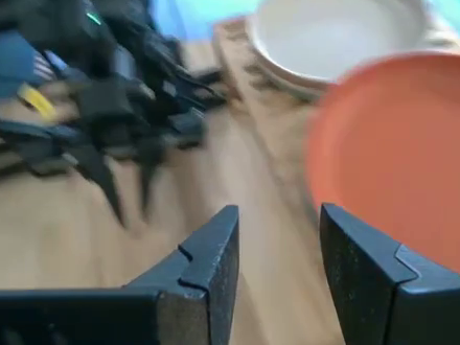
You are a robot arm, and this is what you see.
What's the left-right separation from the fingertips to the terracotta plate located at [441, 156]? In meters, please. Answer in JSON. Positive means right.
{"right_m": 0.138}
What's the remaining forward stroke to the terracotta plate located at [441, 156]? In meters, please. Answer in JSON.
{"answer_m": 0.151}
